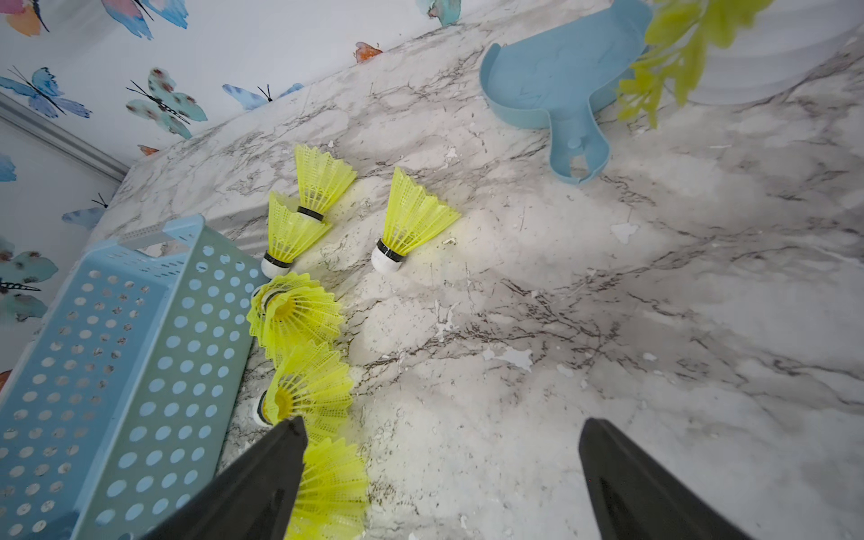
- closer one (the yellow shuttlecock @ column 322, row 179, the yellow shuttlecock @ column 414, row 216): the yellow shuttlecock @ column 414, row 216
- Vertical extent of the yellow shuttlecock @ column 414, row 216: 55 millimeters
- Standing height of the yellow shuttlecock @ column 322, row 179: 50 millimeters
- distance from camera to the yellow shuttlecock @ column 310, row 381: 221 millimeters
